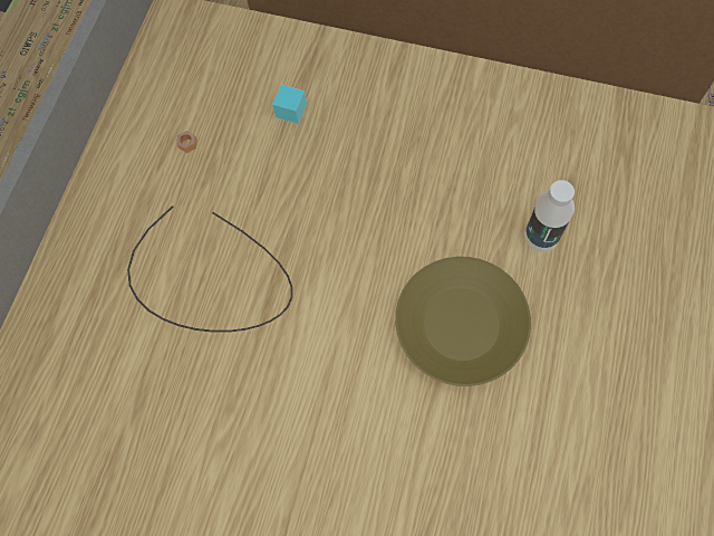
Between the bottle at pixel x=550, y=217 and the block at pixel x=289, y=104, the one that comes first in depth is the bottle.
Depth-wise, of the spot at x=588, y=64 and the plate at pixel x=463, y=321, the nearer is the plate at pixel x=463, y=321.
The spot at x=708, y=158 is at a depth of 107.4 cm.
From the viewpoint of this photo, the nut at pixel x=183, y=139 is 111.5 cm away.
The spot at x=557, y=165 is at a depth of 108.0 cm.
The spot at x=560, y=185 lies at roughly 91.5 cm from the camera.
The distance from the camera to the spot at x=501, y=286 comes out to 99.8 cm.
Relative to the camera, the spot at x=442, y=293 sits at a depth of 101.0 cm.
